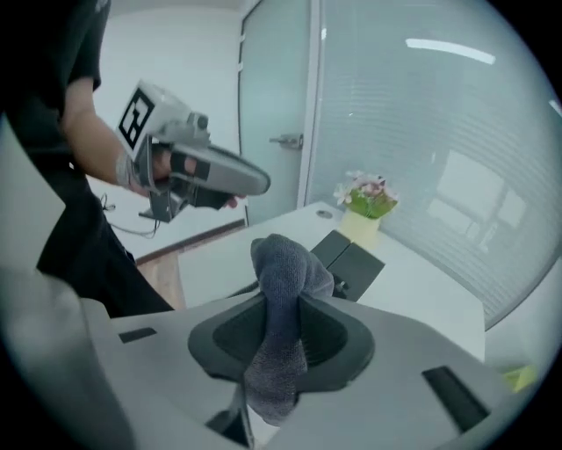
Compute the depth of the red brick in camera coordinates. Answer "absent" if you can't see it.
absent
the depth at the grey-blue cloth? Answer "absent" if you can't see it.
~9.3 cm
